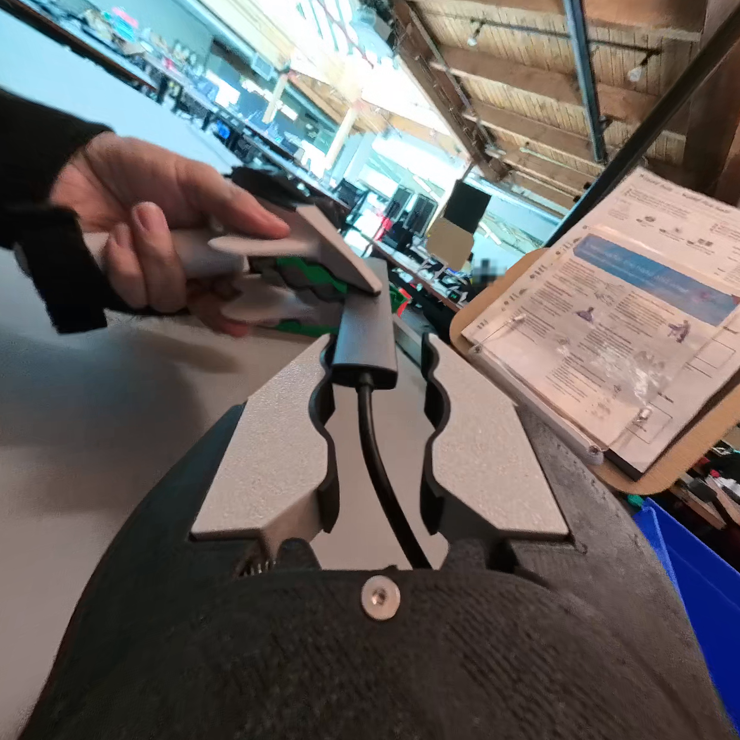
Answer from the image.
Input: quick check: the spot at (721,508) or the spot at (84,70) closer to cam?
Output: spot at (84,70)
Input: Compute the depth of the spot at (160,5) in camera coordinates. Give it in meters. Leave out the unit.
Output: 4.496
Input: How far into the scene is the spot at (351,234), counting from the camera in meters? Leave out the unit.
Output: 4.598
